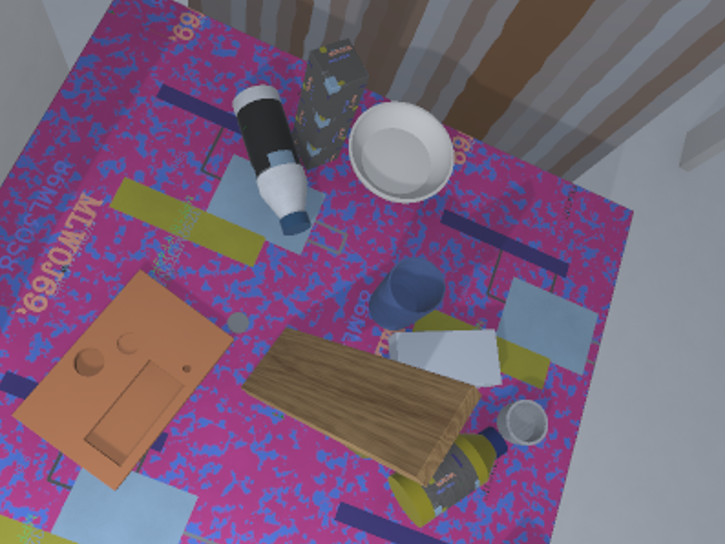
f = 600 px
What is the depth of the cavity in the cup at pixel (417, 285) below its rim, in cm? About 8 centimetres
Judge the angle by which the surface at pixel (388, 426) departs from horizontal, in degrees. About 55°
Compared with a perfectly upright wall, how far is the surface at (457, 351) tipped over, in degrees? About 90°
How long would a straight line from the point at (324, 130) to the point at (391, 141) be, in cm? About 12 centimetres
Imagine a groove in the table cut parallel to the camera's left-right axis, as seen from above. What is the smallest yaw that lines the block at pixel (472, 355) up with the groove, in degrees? About 5°
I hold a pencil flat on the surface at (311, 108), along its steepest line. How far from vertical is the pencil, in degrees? About 0°
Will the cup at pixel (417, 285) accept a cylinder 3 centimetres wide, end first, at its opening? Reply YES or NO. YES
